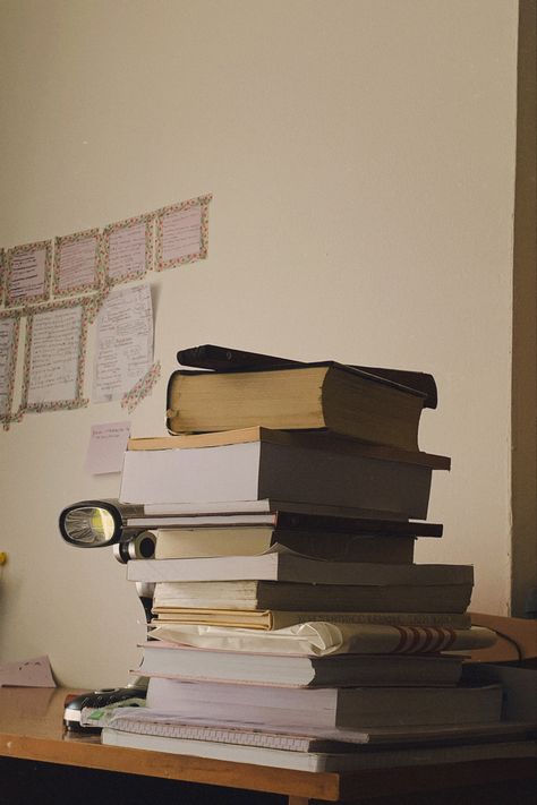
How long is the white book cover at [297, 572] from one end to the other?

Maybe 31cm.

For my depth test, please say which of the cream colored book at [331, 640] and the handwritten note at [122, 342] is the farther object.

The handwritten note.

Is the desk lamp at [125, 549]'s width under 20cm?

Yes

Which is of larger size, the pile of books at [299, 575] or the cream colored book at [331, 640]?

The pile of books is the bigger object.

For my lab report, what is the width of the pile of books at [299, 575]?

27cm wide.

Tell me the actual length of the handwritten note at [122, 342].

I'd say 18cm.

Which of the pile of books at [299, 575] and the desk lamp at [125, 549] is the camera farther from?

The desk lamp is deeper.

